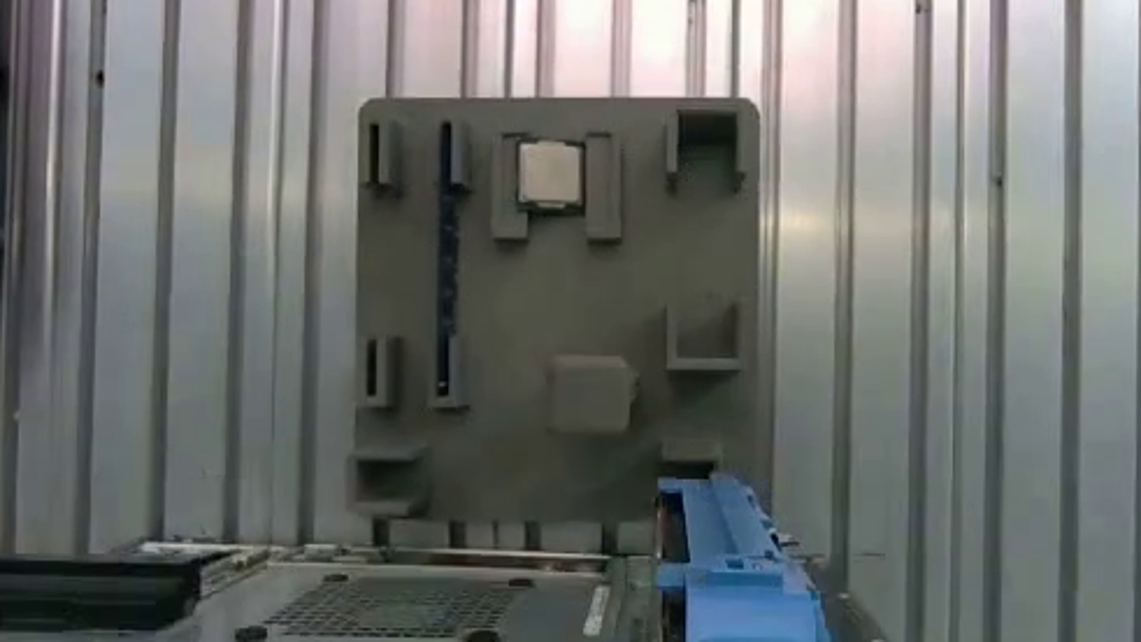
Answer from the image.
Which way in the image, up or down, should the robot move the small processor chip at pixel 549,170 to put it at the grey fixture plate at pixel 554,319? Answer in JSON.
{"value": "down"}
Is the width of the small processor chip at pixel 549,170 under 7 centimeters? Answer in JSON.
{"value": true}
